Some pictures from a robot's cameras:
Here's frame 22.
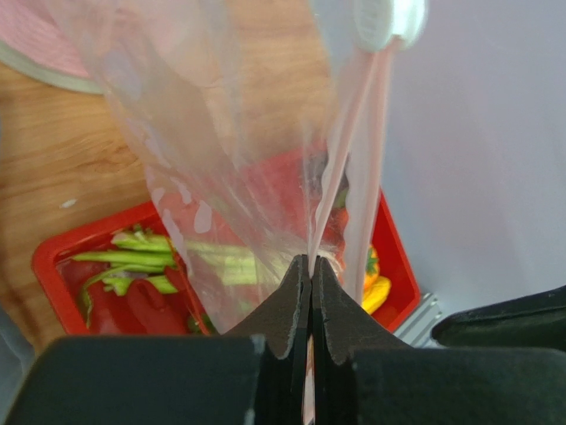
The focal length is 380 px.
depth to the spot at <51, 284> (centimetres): 31.0
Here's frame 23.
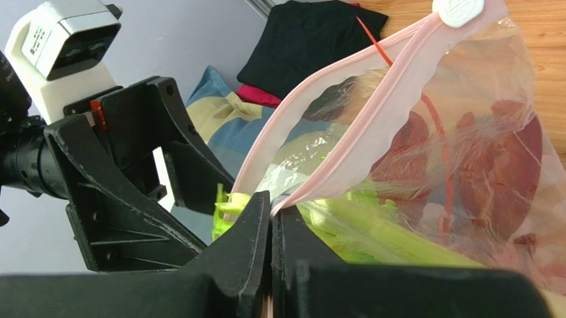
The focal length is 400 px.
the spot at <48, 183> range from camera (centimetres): 25.6
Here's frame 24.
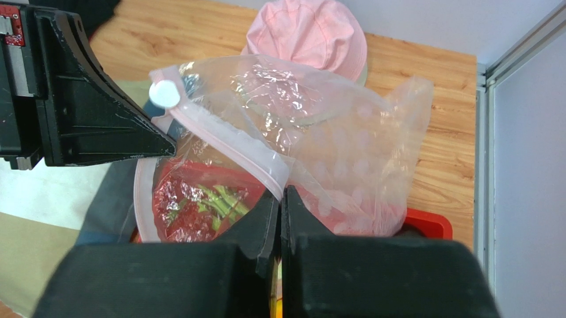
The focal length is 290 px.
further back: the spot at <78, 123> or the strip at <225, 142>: spot at <78, 123>
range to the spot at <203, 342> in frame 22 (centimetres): 3.4
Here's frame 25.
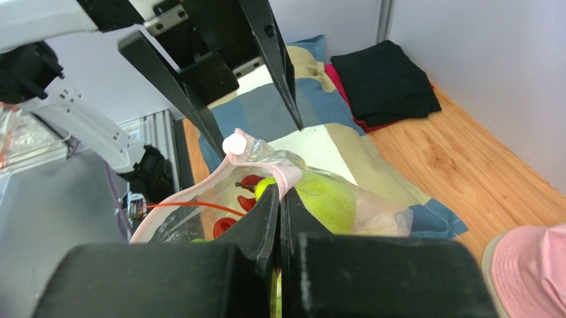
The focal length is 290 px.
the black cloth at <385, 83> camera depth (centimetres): 75.1
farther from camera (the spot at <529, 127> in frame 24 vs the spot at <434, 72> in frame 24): spot at <434, 72> in frame 24
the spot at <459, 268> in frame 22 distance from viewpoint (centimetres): 68.3
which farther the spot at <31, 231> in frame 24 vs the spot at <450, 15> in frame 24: spot at <450, 15> in frame 24
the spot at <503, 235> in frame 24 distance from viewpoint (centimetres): 50.8
